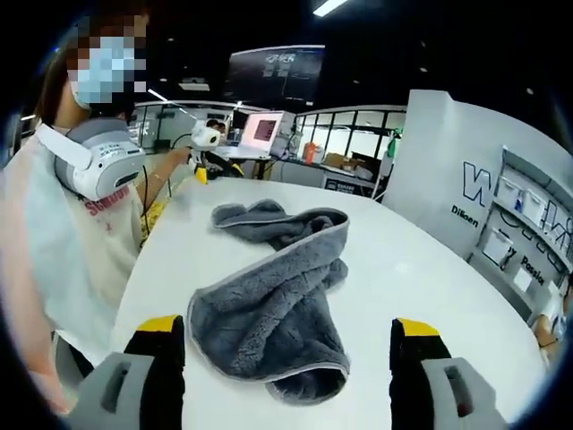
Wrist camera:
How far is the towel seen at (x=269, y=305) from where the picture was taken (cm)?
20.3 cm
How far is the monitor seen at (x=264, y=130) from where the picture was taken (cm)?
88.6 cm
How far is the spot at (x=295, y=219) from where the picture was taken (cm)?
41.6 cm
How far is the spot at (x=243, y=313) from where the picture was taken (cm)?
20.3 cm
How far is the spot at (x=141, y=259) from where the picture was taken (cm)?
26.2 cm
